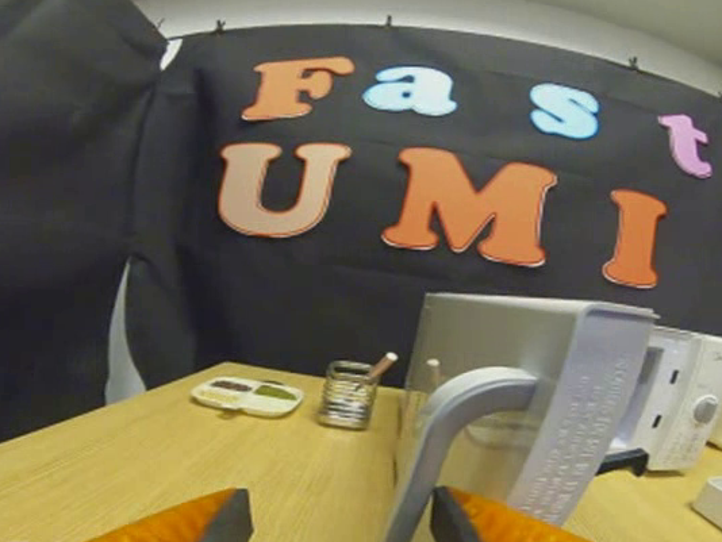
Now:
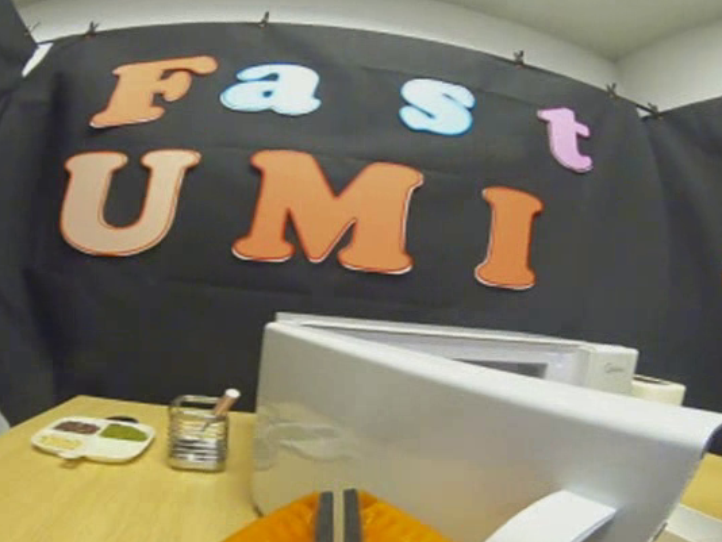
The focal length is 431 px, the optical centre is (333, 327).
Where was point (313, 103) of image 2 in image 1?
[449, 105]
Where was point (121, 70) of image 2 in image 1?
[262, 68]
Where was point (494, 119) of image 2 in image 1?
[618, 124]
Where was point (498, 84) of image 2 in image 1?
[618, 90]
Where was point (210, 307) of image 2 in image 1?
[358, 288]
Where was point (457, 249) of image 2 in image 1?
[587, 246]
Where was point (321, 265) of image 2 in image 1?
[462, 255]
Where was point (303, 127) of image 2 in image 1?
[443, 127]
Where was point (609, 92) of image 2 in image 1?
[721, 99]
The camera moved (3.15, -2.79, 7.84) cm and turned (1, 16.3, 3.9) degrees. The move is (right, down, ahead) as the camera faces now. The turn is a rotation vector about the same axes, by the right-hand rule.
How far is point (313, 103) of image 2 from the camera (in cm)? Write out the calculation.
Match in image 1: (449, 105)
Lens distortion: too large to triangulate
Depth ≈ 89.0 cm
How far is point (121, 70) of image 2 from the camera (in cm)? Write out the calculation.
Match in image 1: (262, 68)
Lens distortion: too large to triangulate
Depth ≈ 84.4 cm
